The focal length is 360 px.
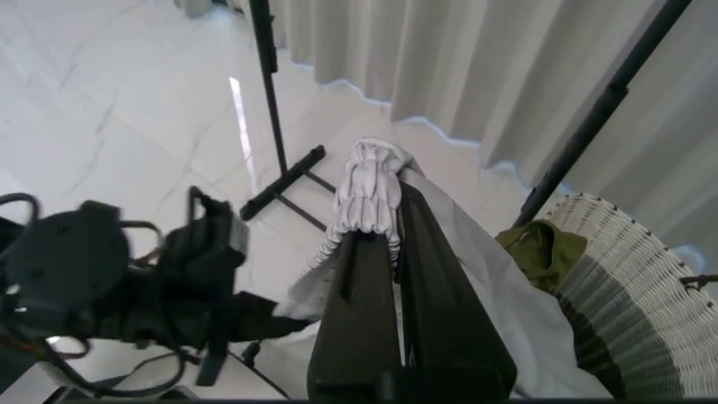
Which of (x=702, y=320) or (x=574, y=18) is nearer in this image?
(x=702, y=320)

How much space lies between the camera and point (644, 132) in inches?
40.91

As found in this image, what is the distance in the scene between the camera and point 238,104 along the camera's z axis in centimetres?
155.2

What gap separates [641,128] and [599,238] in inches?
18.58

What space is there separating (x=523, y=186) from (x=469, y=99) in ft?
1.26

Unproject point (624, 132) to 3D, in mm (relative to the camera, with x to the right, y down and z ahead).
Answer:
(813, -204, 1078)

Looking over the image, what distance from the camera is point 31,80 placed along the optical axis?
1576 mm

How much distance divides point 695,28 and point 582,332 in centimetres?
77.5

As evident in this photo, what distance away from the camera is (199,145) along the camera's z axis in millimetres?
1408

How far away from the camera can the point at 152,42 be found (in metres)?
1.80

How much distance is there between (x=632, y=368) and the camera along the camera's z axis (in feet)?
2.53

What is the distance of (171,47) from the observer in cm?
178.1

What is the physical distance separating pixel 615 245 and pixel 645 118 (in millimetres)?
487

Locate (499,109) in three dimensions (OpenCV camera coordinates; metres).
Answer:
(0.507, -0.320, 1.264)

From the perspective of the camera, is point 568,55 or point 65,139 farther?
point 65,139

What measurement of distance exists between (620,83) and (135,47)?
2.02 meters

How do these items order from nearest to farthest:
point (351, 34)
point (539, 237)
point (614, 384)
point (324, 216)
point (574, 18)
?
1. point (539, 237)
2. point (614, 384)
3. point (574, 18)
4. point (324, 216)
5. point (351, 34)

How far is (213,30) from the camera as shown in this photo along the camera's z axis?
6.133 ft

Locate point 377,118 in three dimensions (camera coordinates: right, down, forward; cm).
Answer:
(9.6, -35.1, 154.4)

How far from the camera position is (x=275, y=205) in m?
1.26

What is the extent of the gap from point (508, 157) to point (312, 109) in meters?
0.82

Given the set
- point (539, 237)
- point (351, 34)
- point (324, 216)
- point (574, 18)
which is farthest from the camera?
point (351, 34)
